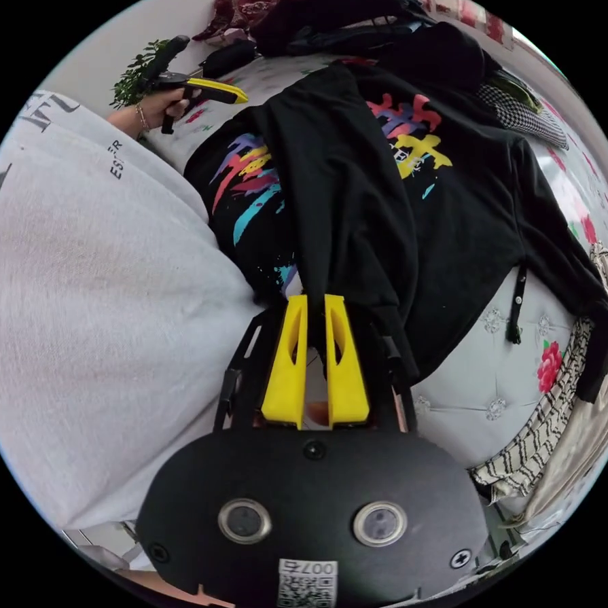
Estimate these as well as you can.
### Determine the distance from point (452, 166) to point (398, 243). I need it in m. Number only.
0.228

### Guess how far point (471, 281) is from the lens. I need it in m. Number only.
0.215

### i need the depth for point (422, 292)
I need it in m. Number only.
0.237

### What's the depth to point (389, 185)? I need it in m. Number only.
0.244

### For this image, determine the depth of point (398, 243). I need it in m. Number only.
0.237

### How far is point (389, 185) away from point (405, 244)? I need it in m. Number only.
0.102

